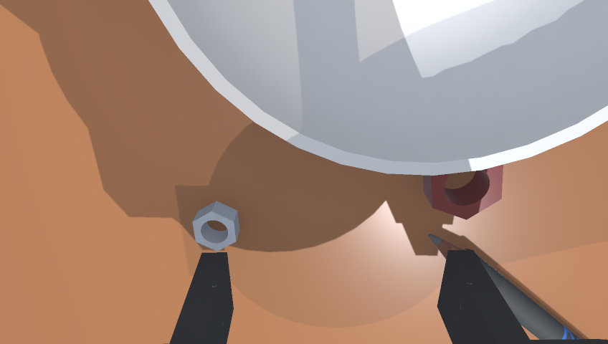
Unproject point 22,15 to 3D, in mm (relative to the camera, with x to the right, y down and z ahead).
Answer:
(-74, -41, 103)

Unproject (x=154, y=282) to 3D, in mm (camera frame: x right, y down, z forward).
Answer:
(-53, 39, 140)

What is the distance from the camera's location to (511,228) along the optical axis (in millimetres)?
127

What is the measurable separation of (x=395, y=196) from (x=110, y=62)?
0.299 feet

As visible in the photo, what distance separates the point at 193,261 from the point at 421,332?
88mm

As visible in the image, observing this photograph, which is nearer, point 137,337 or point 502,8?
point 502,8

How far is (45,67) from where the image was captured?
10.8 cm

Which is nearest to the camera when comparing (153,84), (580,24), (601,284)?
(580,24)

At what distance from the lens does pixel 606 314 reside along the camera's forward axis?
14.1 cm

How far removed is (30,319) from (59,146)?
77mm

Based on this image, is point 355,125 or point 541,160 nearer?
point 355,125

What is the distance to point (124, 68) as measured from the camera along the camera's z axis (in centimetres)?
10.8

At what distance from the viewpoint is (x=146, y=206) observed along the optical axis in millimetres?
126

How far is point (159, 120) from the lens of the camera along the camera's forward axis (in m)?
0.114

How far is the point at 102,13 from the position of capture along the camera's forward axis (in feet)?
0.335

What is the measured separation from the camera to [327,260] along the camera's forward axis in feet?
0.439

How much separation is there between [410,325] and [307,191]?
2.67 inches
